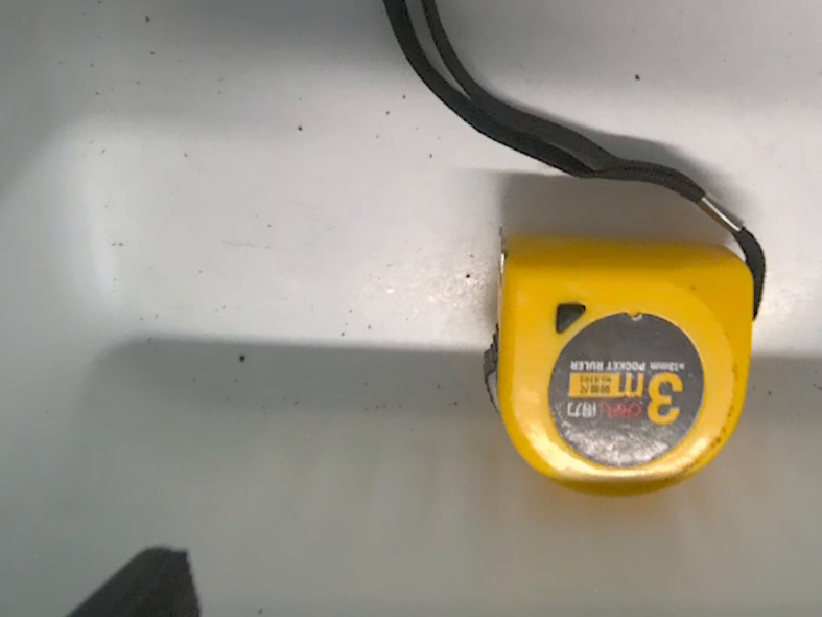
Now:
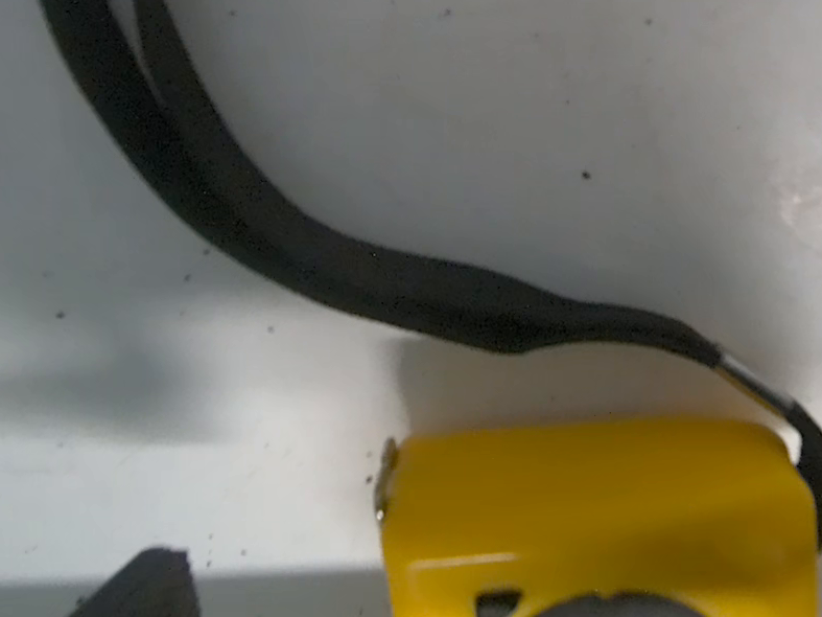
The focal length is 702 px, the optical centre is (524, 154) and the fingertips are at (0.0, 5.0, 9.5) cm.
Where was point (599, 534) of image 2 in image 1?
[634, 276]
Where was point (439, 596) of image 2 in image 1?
[534, 302]
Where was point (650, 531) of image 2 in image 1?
[663, 279]
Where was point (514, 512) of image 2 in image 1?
[583, 260]
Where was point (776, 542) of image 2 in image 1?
[733, 300]
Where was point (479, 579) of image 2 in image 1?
[561, 294]
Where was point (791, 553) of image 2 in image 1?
[740, 310]
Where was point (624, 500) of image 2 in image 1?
[644, 262]
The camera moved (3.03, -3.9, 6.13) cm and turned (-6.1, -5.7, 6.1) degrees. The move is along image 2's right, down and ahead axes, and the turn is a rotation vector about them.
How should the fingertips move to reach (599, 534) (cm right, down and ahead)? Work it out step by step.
Same point in image 1: (634, 276)
Lens distortion: small
Without the rotation = (634, 276) rotated by (6.1, 5.7, -6.1) degrees = (714, 186)
Shift in y = 186 - 534 = -348 px
Pixels from centre = 186 - 154 = 32 px
Depth = (focal length * move down - pixels from centre * move ahead) / shift = (702 * (-3.9) - 32 * 6.13) / (-348) = (-2737.8 - 196.16) / (-348) = -2933.96 / (-348) = 8.4 cm
Right of the camera ~ 0.9 cm
Down from the camera ~ 4.3 cm
From the fingertips = (right, down, depth) - fingertips = (0.9, 4.3, 8.4) - (0.0, 5.0, 9.5) = (0.9, -0.7, -1.1) cm
Would closing now pinch that exact spot? maybe
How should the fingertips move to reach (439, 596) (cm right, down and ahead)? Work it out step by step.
Same point in image 1: (534, 302)
Lens distortion: small
Without the rotation = (534, 302) rotated by (6.1, 5.7, -6.1) degrees = (615, 221)
Shift in y = 221 - 596 = -375 px
Pixels from centre = 221 - 154 = 67 px
Depth = (focal length * move down - pixels from centre * move ahead) / shift = (702 * (-3.9) - 67 * 6.13) / (-375) = (-2737.8 - 410.71) / (-375) = -3148.51 / (-375) = 8.4 cm
Right of the camera ~ -1.0 cm
Down from the camera ~ 4.9 cm
From the fingertips = (right, down, depth) - fingertips = (-1.0, 4.9, 8.4) - (0.0, 5.0, 9.5) = (-1.0, -0.1, -1.1) cm
Would closing now pinch that exact spot? yes
